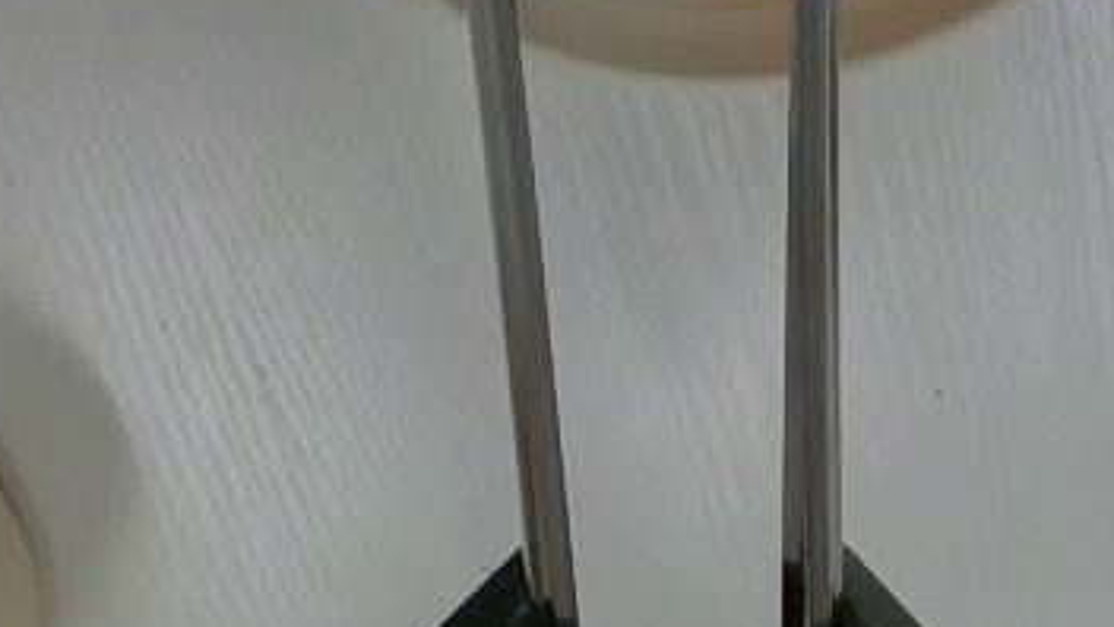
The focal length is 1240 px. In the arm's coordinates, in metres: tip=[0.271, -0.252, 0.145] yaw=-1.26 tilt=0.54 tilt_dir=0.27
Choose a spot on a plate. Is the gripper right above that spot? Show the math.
Plate: at (602, 1)
Going straight down, the gripper lands at: (678, 310)
Gap right in the picture ≈ -0.014 m
Gap up in the picture ≈ 0.064 m
Picture right, in the arm's axes = (cos(yaw), sin(yaw)) = (cos(-1.26), sin(-1.26)) = (0.306, -0.952)
Picture up, in the arm's axes = (-sin(yaw), cos(yaw)) = (0.952, 0.306)
Move = gap right * picture right + gap up * picture up = -0.014 * (0.306, -0.952) + 0.064 * (0.952, 0.306) = (0.057, 0.033) m
Goal = tip + move = (0.271, -0.252) + (0.057, 0.033) = (0.328, -0.219) m
Length of the move = sqrt(0.057^2 + 0.033^2) = 0.066 m
Lined up (within 0.02 m)? 0.066 >= 0.02, so no
